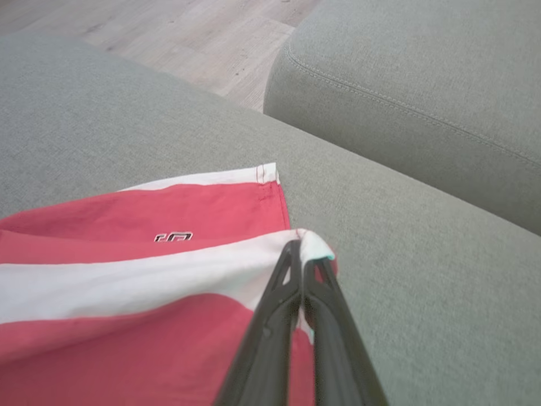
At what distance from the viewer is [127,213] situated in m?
0.224

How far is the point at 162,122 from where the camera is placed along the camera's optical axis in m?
0.305

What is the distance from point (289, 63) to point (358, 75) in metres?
0.106

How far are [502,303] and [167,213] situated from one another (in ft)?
0.878

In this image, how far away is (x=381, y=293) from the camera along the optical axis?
0.192 meters

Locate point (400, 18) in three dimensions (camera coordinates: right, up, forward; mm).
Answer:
(196, 279, 417)

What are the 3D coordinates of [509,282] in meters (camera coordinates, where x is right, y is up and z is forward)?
(0.192, -0.063, 0.197)

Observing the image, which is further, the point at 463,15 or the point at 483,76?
the point at 463,15

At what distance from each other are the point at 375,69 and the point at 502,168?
0.214 m

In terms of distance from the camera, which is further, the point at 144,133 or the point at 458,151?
the point at 458,151

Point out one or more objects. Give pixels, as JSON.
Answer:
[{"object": "garment", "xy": [107, 282]}]

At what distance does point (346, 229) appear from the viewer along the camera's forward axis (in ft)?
0.734

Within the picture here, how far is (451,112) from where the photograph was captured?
344mm

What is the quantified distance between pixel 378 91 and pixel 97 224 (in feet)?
1.187

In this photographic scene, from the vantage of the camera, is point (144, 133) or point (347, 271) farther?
point (144, 133)

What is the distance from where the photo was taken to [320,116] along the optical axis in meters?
0.425

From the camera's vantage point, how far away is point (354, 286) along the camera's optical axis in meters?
0.196

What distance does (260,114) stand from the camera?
335 millimetres
